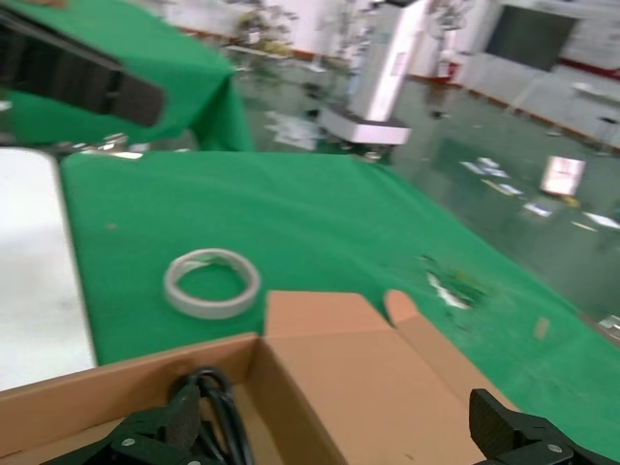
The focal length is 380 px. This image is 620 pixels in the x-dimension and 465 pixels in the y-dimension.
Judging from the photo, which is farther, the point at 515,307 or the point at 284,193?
the point at 284,193

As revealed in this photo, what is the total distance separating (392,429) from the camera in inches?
10.63

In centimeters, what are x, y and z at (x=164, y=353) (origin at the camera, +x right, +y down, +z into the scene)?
(-9.8, 7.8, 25.1)

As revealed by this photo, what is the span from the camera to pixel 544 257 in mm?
2432

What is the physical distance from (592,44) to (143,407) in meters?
6.653

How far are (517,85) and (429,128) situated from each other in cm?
242.2

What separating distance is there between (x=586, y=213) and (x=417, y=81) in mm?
4251

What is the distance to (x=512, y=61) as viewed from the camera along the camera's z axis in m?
5.745

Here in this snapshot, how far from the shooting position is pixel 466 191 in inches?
120.06

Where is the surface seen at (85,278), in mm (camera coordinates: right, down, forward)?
(-215, 41, 358)

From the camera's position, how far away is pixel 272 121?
10.672 ft

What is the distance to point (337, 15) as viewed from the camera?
5098 mm

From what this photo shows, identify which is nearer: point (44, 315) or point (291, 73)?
point (44, 315)

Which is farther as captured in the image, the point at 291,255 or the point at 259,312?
the point at 291,255

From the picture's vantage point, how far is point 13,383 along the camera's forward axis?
0.260 meters

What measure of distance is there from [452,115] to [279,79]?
7.878ft

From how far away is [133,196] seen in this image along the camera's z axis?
49.2cm

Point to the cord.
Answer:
(227, 415)
